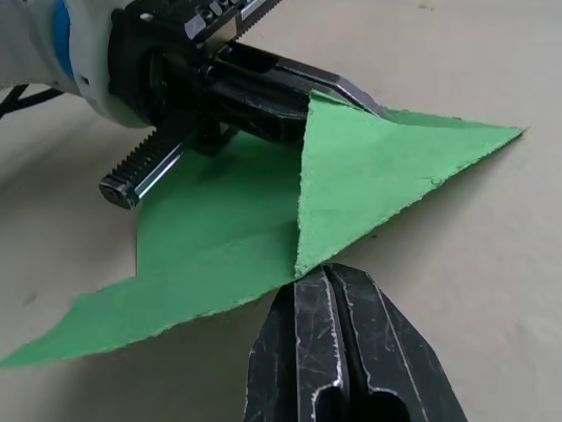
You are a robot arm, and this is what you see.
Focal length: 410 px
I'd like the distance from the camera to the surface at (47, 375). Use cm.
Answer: 15.2 centimeters
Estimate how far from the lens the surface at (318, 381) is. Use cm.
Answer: 5.7 centimeters
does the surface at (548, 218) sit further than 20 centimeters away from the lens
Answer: no
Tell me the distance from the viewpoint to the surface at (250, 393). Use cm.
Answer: 5.9 centimeters
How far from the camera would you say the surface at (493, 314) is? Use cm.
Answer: 10.5 centimeters
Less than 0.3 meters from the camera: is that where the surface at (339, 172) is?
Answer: yes
